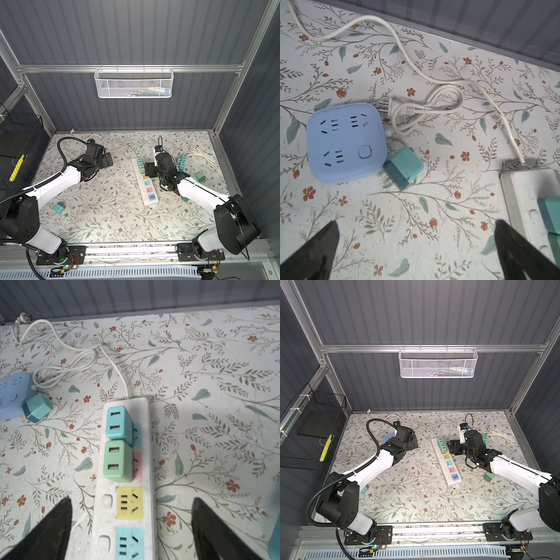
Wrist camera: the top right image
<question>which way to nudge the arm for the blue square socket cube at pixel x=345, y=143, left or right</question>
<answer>The blue square socket cube at pixel x=345, y=143? left.</answer>
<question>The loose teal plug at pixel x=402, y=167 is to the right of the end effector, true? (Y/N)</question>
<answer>N.</answer>
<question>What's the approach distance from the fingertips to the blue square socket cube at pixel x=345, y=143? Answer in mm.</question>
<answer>Roughly 124 mm.</answer>
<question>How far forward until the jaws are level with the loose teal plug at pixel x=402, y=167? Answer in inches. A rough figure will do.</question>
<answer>Roughly 5 in.</answer>
